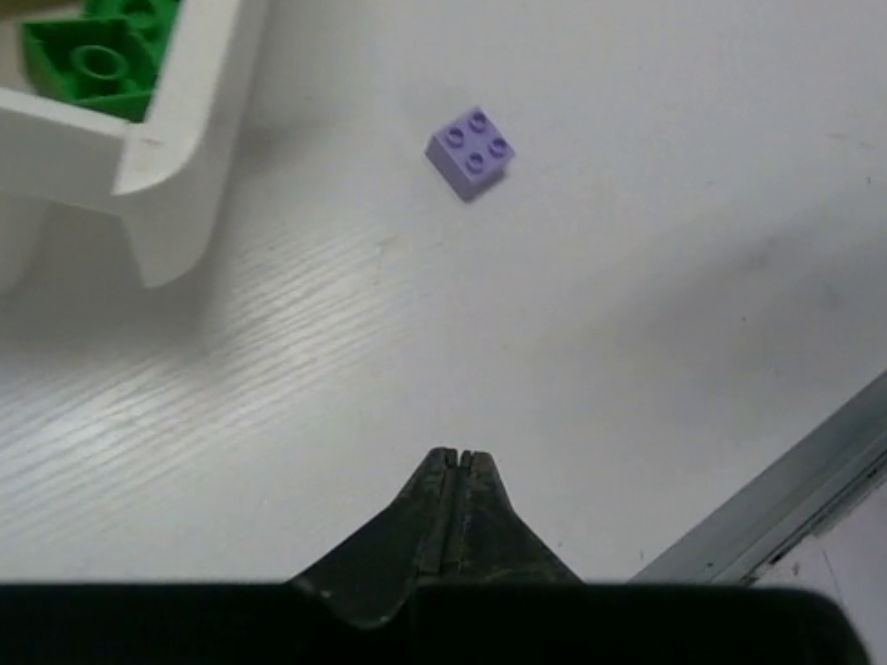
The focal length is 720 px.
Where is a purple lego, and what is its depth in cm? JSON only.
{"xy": [469, 151], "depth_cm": 35.5}
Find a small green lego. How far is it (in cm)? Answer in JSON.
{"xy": [86, 62], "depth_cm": 20.8}
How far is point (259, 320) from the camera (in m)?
0.327
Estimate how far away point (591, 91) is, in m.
0.412
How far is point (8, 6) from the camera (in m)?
0.229
